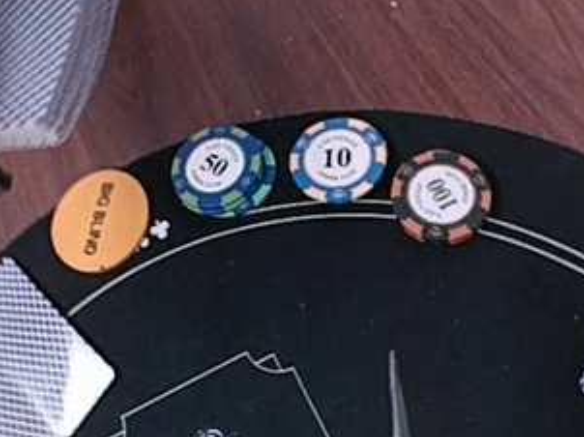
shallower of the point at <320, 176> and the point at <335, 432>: The point at <335, 432>
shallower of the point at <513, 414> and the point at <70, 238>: The point at <513, 414>
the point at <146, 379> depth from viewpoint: 0.26 m
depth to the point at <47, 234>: 0.29 m
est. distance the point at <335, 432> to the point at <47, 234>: 0.16 m
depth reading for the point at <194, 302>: 0.27 m
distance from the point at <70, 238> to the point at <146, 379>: 0.07 m
